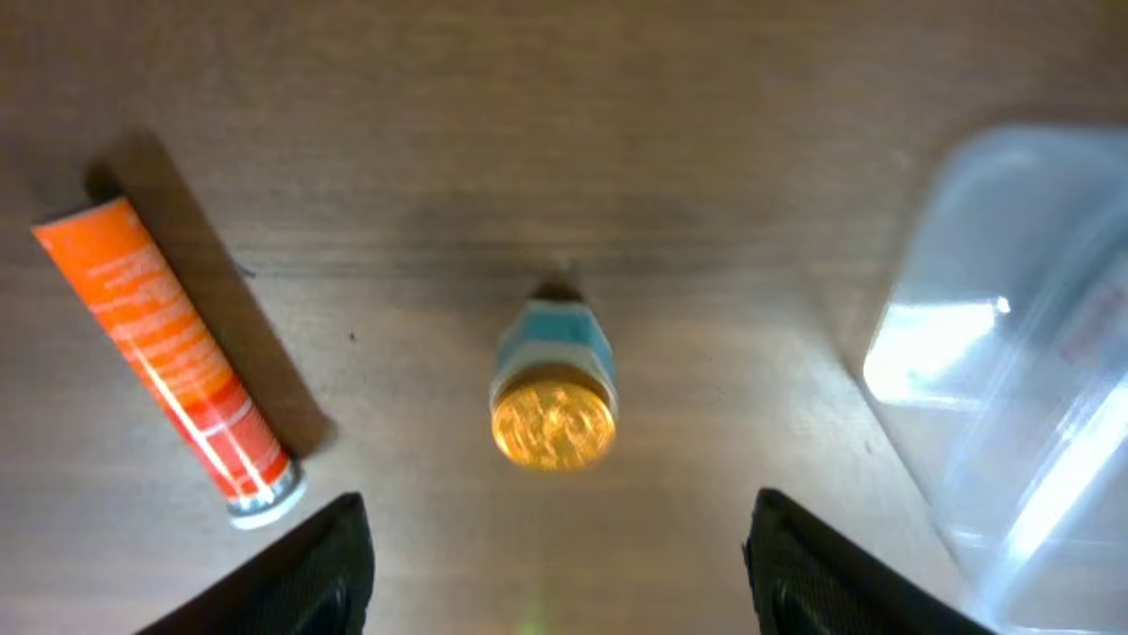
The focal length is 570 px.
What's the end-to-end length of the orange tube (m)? 0.138
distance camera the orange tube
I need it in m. 0.181
